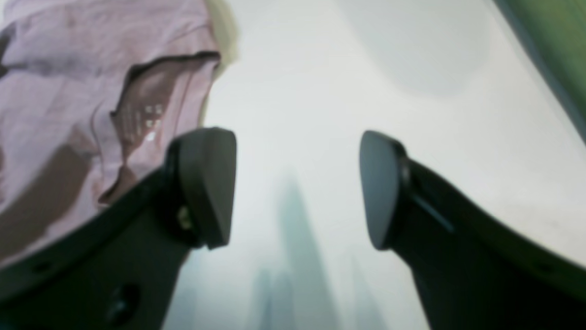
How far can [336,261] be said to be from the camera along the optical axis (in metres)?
0.173

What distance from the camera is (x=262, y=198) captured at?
19.4 centimetres

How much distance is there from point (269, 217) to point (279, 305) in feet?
0.181

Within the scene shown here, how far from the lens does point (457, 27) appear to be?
19.1cm

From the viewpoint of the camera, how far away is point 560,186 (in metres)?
0.156

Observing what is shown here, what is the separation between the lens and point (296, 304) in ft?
0.566

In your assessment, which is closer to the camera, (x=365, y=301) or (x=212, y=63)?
(x=365, y=301)

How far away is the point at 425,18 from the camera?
19.8 centimetres

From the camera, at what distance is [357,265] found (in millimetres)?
170

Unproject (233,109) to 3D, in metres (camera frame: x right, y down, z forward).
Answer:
(-0.045, -0.042, 0.217)

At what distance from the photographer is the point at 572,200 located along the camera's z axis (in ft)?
0.501

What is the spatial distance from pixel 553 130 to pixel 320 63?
15.1cm

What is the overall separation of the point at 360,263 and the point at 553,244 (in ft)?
0.344

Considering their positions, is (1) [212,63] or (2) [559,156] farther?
(1) [212,63]

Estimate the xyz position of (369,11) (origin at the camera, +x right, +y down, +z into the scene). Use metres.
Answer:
(0.057, -0.113, 0.209)

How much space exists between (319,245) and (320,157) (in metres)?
0.058
